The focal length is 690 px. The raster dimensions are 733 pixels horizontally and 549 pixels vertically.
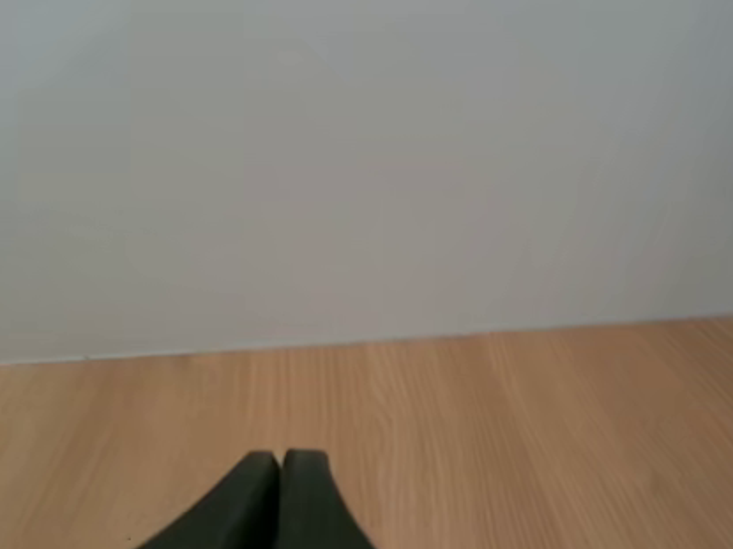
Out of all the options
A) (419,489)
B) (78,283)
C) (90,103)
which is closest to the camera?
(419,489)

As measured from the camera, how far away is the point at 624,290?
49.4 centimetres

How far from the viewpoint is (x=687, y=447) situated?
0.375 meters

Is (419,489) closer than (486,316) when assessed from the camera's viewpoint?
Yes

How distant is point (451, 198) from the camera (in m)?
0.458

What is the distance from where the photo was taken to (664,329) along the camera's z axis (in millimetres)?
494

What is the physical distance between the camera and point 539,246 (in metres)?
0.476

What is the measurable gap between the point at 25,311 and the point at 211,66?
21.9 centimetres

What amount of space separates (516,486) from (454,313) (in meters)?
0.164

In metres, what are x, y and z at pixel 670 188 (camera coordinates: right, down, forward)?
(0.205, -0.058, 0.463)

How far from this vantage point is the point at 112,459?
38.8cm

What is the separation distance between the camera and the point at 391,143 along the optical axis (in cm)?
43.9

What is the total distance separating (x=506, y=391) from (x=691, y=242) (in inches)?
6.95

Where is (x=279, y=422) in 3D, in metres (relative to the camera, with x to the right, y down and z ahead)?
(-0.052, 0.090, 0.413)

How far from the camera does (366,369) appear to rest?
1.521 feet

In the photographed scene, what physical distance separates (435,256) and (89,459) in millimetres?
254

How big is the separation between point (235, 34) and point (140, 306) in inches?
7.76

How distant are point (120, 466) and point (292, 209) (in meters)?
0.191

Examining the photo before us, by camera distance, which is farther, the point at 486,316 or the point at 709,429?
the point at 486,316

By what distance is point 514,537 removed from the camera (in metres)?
0.321

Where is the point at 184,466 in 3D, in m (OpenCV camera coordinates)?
(-0.102, 0.108, 0.378)

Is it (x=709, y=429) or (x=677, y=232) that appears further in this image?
(x=677, y=232)

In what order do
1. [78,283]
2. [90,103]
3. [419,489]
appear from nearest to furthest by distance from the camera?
[419,489] < [90,103] < [78,283]
